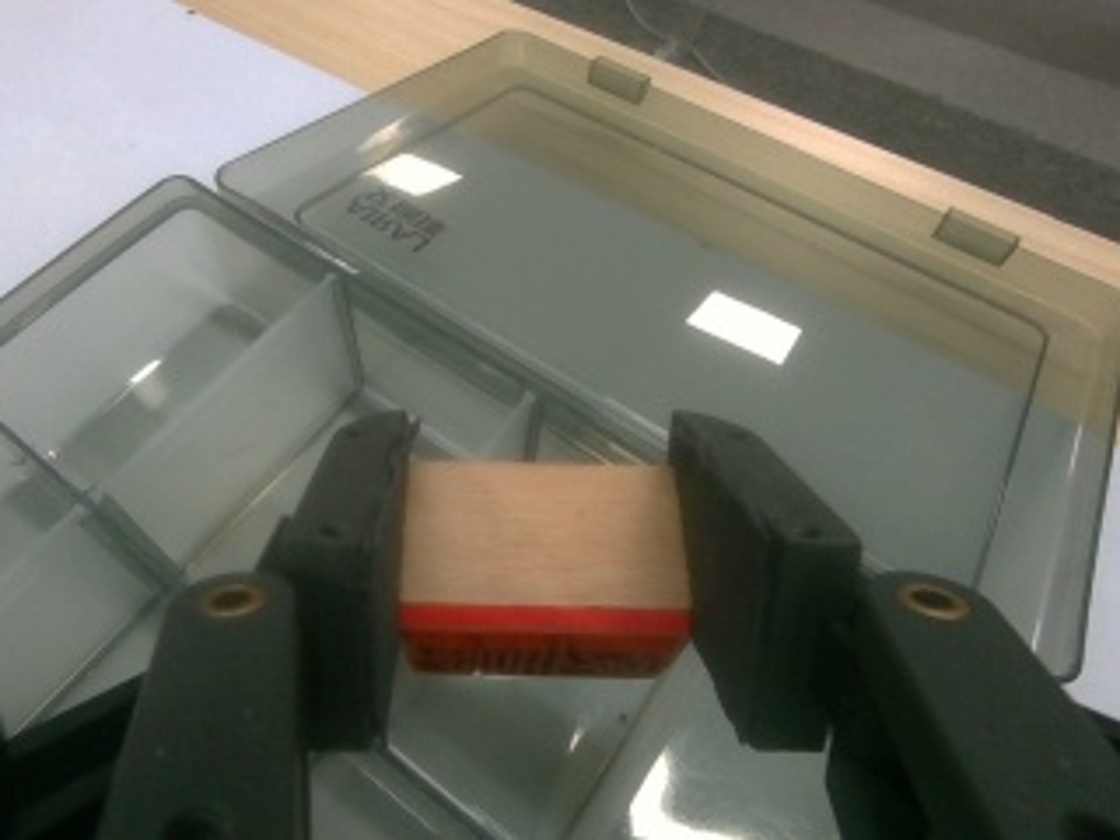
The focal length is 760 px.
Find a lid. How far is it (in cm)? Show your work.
Pixel: (712, 299)
Edge pixels: (358, 103), (1104, 489)
Size in the image = √((1104 − 358)² + (489 − 103)²) = 840 px
Actual size ≈ 22.7 cm
Depth = focal length × actual size ÷ size in the image = 760 × 22.7 ÷ 840 = 20.5 cm
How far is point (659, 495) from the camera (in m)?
0.087
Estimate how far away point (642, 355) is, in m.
0.195
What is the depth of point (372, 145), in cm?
23.3
